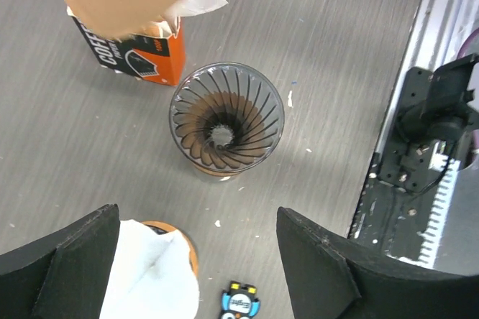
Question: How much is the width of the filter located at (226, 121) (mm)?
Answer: Edge to edge, the filter located at (226, 121) spans 108 mm.

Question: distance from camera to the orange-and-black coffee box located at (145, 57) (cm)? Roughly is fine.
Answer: The orange-and-black coffee box located at (145, 57) appears at a camera distance of 44 cm.

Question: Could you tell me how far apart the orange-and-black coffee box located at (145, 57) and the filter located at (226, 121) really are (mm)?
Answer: Measured in 3D, the distance from the orange-and-black coffee box located at (145, 57) to the filter located at (226, 121) is 166 mm.

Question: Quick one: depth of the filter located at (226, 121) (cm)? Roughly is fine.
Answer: The distance between the lens and the filter located at (226, 121) is 37 cm.

